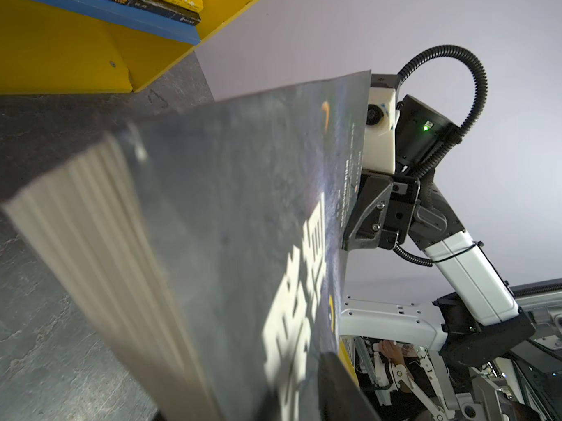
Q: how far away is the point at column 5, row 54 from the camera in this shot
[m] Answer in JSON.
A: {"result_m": 0.267}
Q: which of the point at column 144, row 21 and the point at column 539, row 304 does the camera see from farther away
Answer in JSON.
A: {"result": "point at column 539, row 304"}
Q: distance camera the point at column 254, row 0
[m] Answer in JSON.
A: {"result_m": 0.359}
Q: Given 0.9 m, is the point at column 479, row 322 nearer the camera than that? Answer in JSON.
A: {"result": true}
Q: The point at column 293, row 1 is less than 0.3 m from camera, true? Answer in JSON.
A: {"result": false}
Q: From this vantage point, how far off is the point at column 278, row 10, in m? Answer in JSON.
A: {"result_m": 0.644}
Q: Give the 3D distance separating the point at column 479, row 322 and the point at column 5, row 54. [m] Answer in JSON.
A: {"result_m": 0.696}
